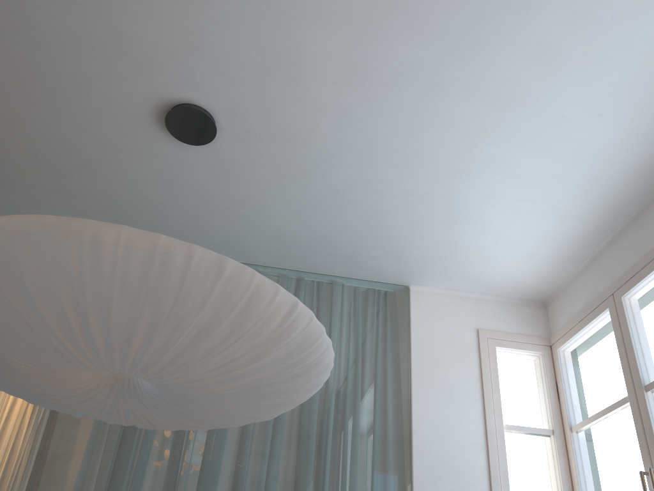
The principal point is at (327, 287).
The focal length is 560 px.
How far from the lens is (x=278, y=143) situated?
2733mm

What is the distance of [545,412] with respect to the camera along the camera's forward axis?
38.2 metres

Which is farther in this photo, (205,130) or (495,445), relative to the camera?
(495,445)

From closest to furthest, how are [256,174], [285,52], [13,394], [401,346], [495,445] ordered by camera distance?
[13,394] → [285,52] → [256,174] → [495,445] → [401,346]

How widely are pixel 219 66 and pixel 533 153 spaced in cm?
150

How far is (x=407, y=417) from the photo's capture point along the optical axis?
3.29 m

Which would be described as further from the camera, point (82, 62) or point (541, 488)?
point (541, 488)

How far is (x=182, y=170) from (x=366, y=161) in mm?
958

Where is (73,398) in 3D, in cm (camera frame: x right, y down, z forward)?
(-92, 40, 204)

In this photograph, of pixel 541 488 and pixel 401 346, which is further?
pixel 541 488

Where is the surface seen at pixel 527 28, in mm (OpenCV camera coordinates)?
(761, -983, 2140)

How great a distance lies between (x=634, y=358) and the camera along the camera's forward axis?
285 cm

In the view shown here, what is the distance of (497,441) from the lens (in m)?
3.30

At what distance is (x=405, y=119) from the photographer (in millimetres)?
2557

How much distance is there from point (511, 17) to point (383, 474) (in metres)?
2.29

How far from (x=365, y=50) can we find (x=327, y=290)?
169 centimetres

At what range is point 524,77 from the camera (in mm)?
2326

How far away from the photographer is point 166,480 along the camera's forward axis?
9.56 feet

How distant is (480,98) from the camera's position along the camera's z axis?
2.43 m

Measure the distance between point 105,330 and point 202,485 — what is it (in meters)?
1.63

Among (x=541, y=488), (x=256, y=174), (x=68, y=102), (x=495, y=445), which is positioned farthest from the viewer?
(x=541, y=488)

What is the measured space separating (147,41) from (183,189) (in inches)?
35.6

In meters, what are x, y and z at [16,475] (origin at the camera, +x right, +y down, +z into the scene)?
(-1.55, 0.94, 2.82)
